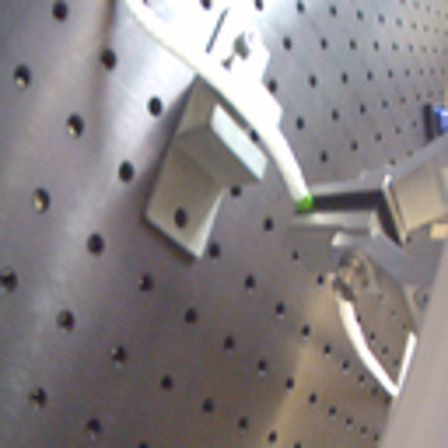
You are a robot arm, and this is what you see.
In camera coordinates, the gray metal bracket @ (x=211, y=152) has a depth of 15 cm.
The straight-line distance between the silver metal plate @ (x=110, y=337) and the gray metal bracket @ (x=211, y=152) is 7 cm.
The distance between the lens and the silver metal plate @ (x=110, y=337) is 14 cm.
